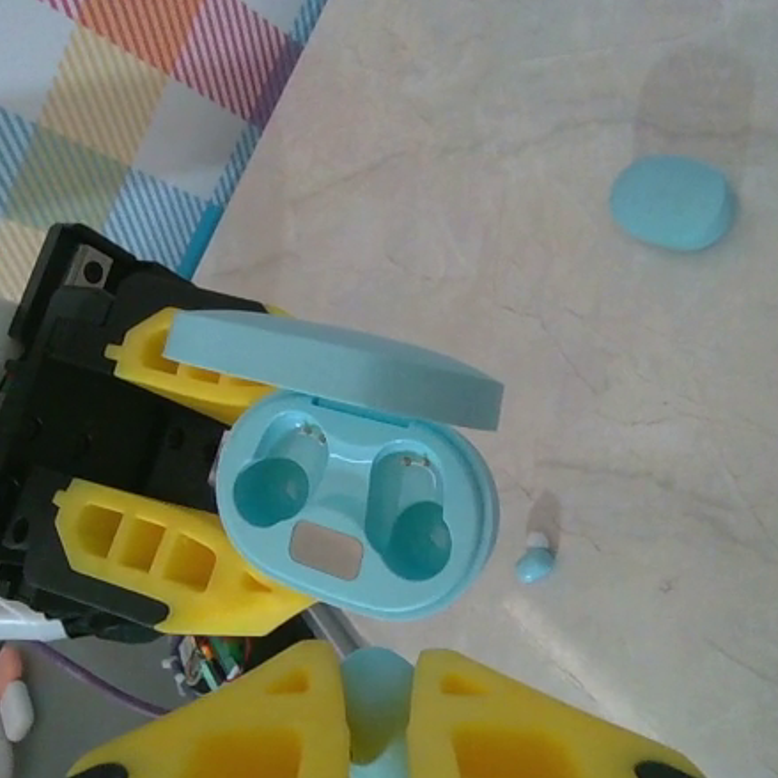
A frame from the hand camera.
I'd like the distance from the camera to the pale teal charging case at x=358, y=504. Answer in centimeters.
I'd estimate 13.3 cm.
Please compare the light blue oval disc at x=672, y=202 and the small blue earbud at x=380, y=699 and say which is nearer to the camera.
Looks like the small blue earbud.
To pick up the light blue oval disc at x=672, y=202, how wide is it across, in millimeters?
About 60 mm across.
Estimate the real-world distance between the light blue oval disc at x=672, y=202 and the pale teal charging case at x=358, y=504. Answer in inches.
Just about 11.1 in.
